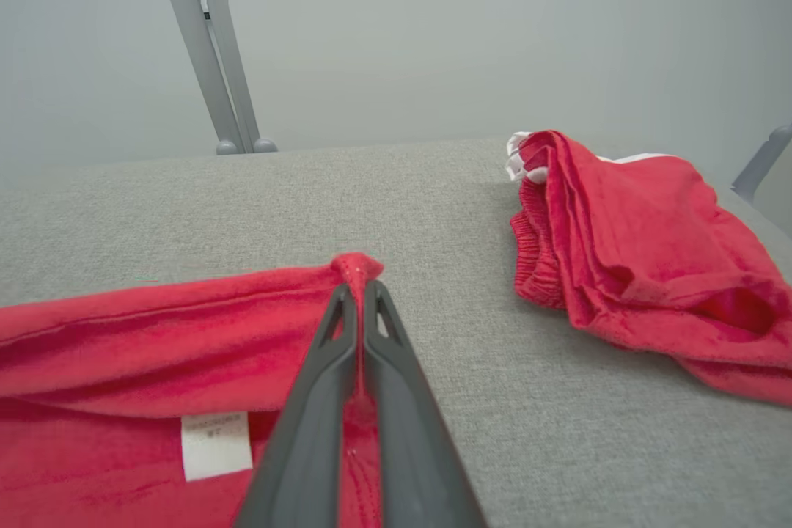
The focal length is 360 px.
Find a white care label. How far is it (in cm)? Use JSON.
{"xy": [214, 433], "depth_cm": 14.5}
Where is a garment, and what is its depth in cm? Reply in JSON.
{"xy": [673, 294], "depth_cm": 15.7}
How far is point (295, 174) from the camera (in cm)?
31.9
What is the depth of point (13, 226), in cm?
28.2
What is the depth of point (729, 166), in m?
0.669
